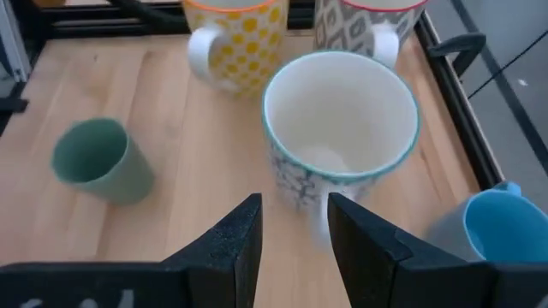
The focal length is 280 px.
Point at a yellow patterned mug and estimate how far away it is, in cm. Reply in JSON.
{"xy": [238, 26], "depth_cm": 19.9}
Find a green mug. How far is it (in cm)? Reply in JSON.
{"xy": [99, 163], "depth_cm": 37.9}
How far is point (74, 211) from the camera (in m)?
0.38
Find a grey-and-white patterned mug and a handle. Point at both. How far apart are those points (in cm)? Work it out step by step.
Grey-and-white patterned mug: pixel (364, 26), depth ≈ 20.2 cm
Handle: pixel (385, 35), depth ≈ 19.3 cm
Gap across the image ≈ 1.6 cm
Depth gap = 20.2 - 19.3 = 0.9 cm
Straight-line distance = sqrt(gap across the image^2 + depth gap^2) = sqrt(1.6^2 + 0.9^2) = 1.8 cm
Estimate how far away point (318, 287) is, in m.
0.34
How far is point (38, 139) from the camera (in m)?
0.44
